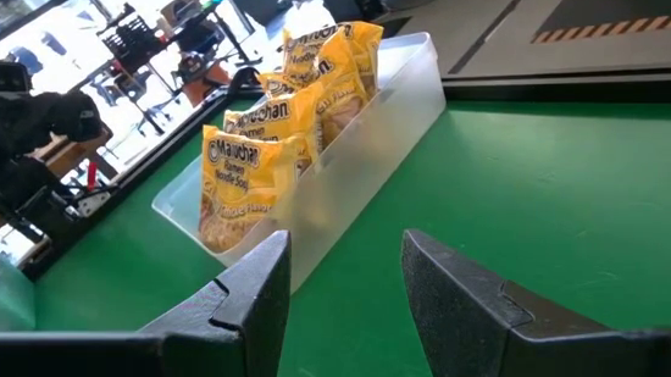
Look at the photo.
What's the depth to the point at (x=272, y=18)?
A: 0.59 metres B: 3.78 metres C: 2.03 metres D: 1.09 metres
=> B
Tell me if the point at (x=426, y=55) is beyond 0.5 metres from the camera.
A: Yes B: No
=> B
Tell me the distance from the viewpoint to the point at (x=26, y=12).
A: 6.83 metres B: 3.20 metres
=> B
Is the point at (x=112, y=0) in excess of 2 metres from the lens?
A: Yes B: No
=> A
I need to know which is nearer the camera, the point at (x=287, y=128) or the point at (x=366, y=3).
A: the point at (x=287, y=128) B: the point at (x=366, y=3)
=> A
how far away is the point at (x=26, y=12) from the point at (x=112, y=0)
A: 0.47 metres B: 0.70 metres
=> B
